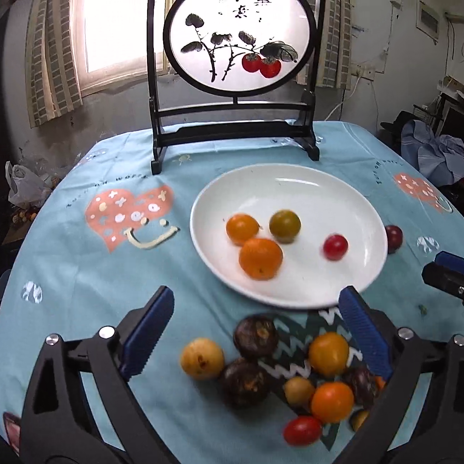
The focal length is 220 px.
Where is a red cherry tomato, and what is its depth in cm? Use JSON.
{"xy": [336, 245], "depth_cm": 24.4}
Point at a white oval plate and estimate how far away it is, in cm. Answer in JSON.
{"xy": [308, 281], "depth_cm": 23.4}
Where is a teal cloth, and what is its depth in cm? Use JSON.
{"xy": [84, 287], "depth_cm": 20.0}
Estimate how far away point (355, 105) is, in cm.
104.1
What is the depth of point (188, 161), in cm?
41.6
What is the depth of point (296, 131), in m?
0.481
